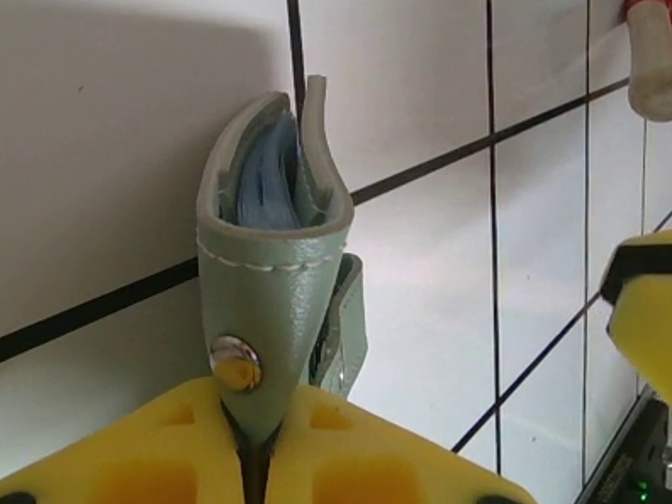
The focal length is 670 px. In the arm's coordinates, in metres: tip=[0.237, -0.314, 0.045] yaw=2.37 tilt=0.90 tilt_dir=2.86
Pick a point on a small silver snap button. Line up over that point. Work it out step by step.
Small silver snap button: at (235, 355)
Going straight down, the gripper lands at: (101, 358)
Error right in the picture ≈ -0.013 m, ignoring height (the point only appears right of the landing spot because of the viewpoint)
Error up in the picture ≈ 0.015 m
Picture right, in the arm's axes = (cos(yaw), sin(yaw)) = (cos(2.37), sin(2.37)) = (-0.717, 0.697)
Picture up, in the arm's axes = (-sin(yaw), cos(yaw)) = (-0.697, -0.717)
Move = error right × picture right + error up × picture up = -0.013 × (-0.717, 0.697) + 0.015 × (-0.697, -0.717) = (-0.001, -0.020) m
Target = tip + move = (0.237, -0.314) + (-0.001, -0.020) = (0.236, -0.334) m
Distance to move = √((-0.001)² + (-0.020)²) = 0.02002 m
Lined up before moving (within 0.02 m)? 0.02002 ≥ 0.02, so no
